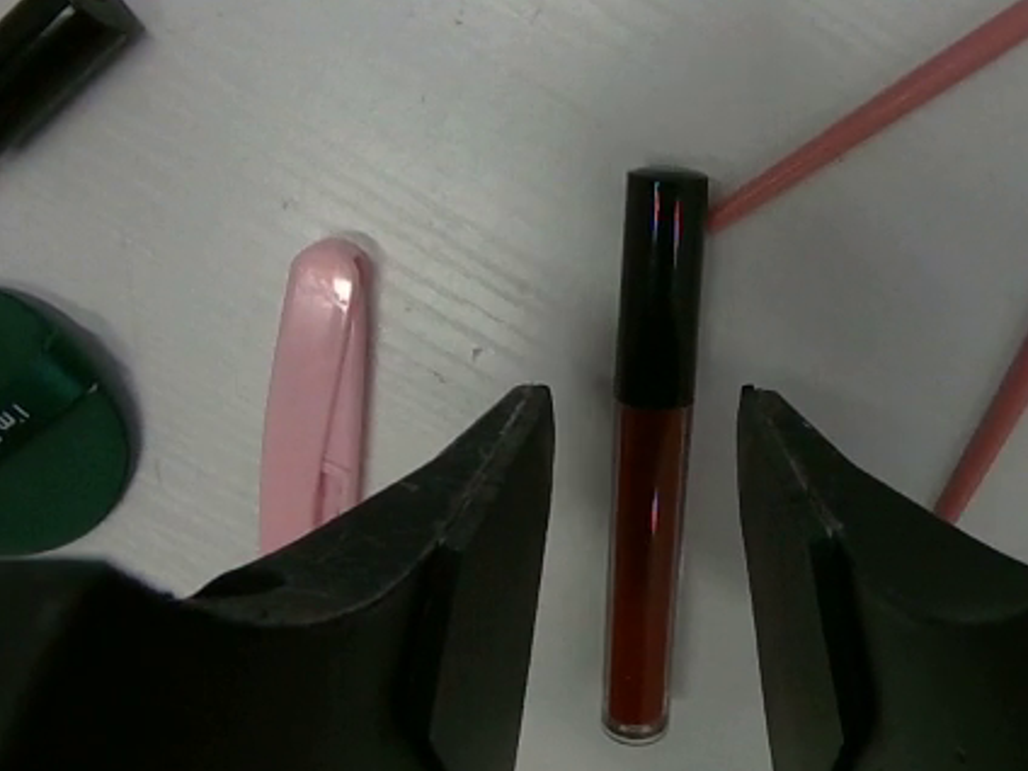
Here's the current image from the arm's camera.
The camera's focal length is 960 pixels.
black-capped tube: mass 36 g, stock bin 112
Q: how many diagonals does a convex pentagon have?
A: A convex pentagon has five diagonals.
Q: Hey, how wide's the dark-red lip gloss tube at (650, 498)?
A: 1.2cm
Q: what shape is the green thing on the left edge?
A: It looks round, though the frame cuts part of it off.
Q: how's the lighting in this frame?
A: Dim, a bit uneven
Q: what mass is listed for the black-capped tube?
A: 36 g
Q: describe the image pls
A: A gripper's two dark jaws are on either side of a black-capped dark red tube on a pale surface, with a pink object, pink sticks, a green round item and a black object around it.
